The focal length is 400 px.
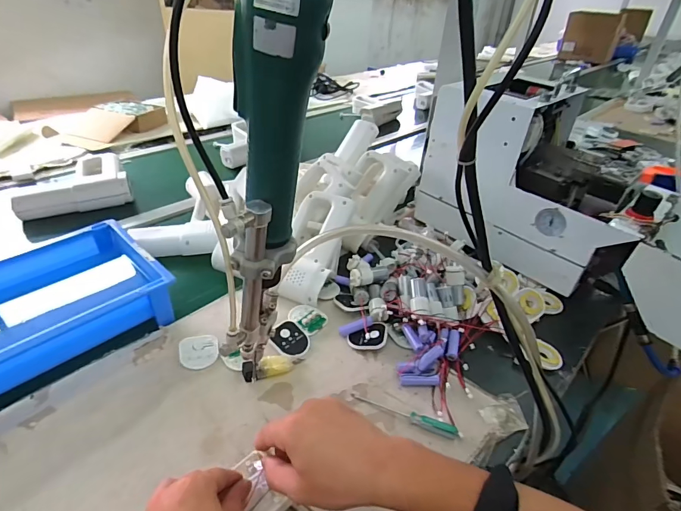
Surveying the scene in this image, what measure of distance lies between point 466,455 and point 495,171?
46.0 centimetres

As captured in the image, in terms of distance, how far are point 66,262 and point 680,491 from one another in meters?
1.249

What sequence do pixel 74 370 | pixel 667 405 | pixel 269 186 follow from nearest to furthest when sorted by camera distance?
1. pixel 269 186
2. pixel 74 370
3. pixel 667 405

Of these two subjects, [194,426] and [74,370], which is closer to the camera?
[194,426]

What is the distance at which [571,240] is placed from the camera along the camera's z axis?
631mm

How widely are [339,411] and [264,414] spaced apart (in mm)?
167

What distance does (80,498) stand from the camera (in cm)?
39.5

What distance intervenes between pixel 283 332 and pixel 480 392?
0.278m

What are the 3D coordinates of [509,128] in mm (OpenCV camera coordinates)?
(271, -203, 638)

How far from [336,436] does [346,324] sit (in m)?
0.288

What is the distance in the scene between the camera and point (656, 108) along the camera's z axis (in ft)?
7.061

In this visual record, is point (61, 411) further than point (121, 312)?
No

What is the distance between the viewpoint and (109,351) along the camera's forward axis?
54.6 centimetres

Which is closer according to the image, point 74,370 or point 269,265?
point 269,265

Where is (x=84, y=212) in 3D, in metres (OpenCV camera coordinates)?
(-0.557, -0.093, 0.868)

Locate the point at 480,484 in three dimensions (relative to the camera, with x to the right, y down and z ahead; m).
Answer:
(0.104, 0.170, 0.295)

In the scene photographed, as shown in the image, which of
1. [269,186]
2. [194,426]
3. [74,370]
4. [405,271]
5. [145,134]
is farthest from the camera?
[145,134]

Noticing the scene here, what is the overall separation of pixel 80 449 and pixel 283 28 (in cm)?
47.2

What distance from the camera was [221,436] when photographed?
1.479 ft

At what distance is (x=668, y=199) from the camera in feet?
2.262

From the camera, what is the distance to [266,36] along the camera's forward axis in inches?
7.89

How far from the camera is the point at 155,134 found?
4.089 feet

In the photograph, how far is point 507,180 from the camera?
675mm
